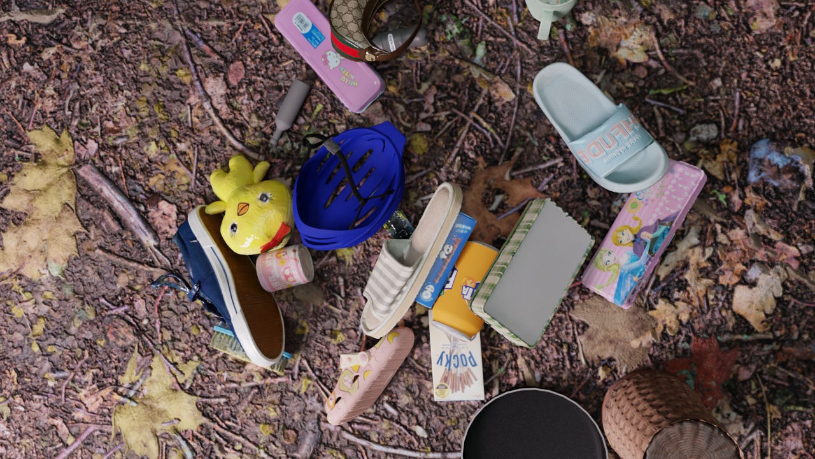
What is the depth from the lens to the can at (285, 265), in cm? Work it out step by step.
Edge pixels: (257, 275), (312, 261)
Physical size across the view ≈ 9.4 cm
Apparent size = sqrt((312 - 257)^2 + (275 - 261)^2) = 57 px
Focal length ≈ 580 px
Distance = focal length * physical size / apparent size = 580 * 9.4 / 57 = 95.6 cm
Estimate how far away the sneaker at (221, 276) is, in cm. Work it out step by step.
Edge pixels: (183, 223), (278, 362)
Physical size across the view ≈ 27.5 cm
Apparent size = sqrt((278 - 183)^2 + (362 - 223)^2) = 168 px
Distance = focal length * physical size / apparent size = 580 * 27.5 / 168 = 94.9 cm
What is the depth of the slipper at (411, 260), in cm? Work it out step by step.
Edge pixels: (445, 182), (366, 335)
Physical size across the view ≈ 26.3 cm
Apparent size = sqrt((445 - 366)^2 + (335 - 182)^2) = 172 px
Distance = focal length * physical size / apparent size = 580 * 26.3 / 172 = 88.7 cm
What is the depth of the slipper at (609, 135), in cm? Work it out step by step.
Edge pixels: (543, 68), (648, 187)
Physical size across the view ≈ 23.8 cm
Apparent size = sqrt((648 - 543)^2 + (187 - 68)^2) = 159 px
Distance = focal length * physical size / apparent size = 580 * 23.8 / 159 = 86.8 cm
